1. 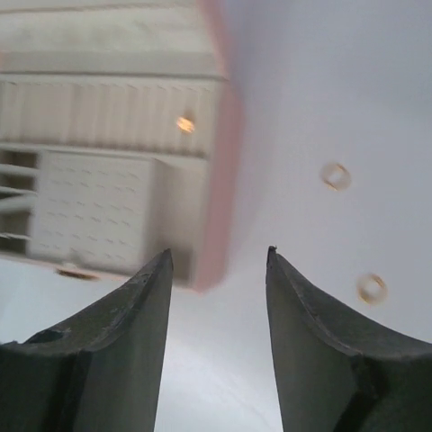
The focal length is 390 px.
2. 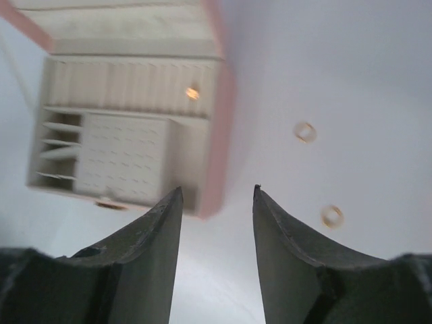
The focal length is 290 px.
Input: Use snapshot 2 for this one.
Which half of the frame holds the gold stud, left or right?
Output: right
